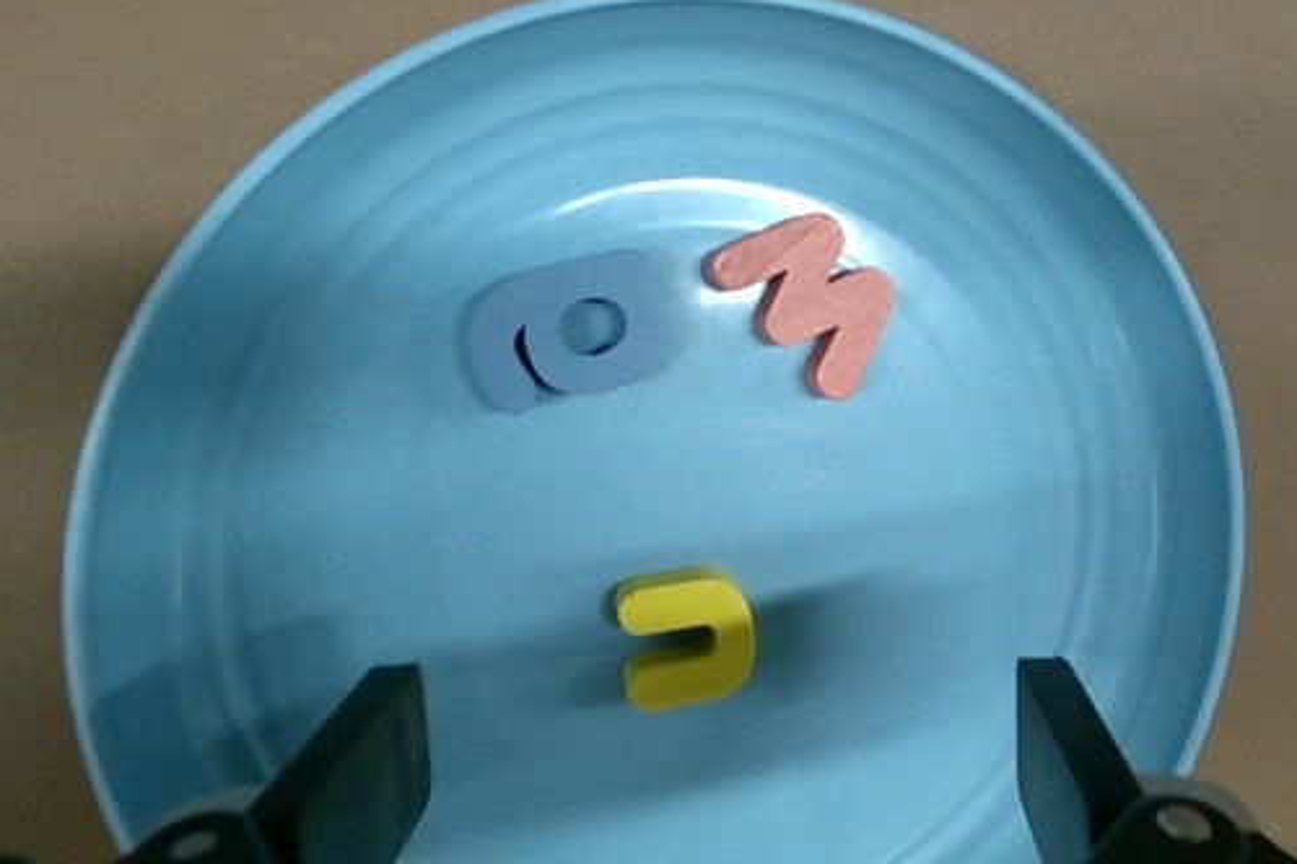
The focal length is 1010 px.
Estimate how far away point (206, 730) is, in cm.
16.1
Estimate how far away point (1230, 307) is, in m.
0.21
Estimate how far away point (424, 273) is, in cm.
17.1
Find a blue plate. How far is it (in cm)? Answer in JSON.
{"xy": [294, 463], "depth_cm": 16.7}
